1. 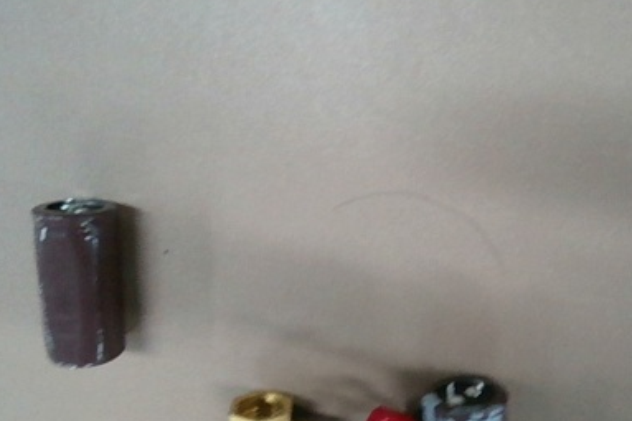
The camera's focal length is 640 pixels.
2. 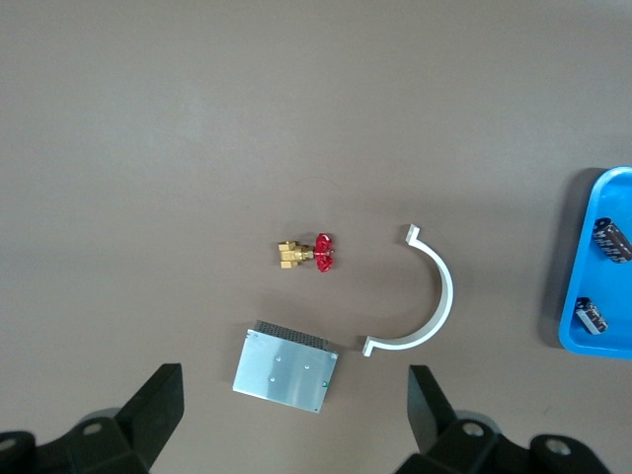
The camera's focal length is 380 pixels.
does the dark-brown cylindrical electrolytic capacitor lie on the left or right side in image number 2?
right
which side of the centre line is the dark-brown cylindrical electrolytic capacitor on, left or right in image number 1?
left
